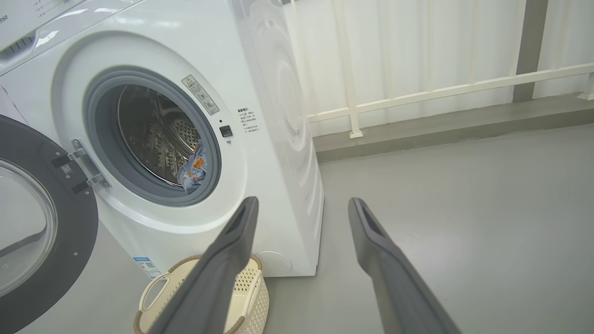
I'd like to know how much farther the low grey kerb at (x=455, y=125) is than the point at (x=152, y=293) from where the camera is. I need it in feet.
Approximately 1.9 feet.

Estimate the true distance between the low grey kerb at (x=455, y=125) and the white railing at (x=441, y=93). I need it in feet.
Approximately 0.6 feet.

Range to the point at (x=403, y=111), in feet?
Approximately 4.5 feet.

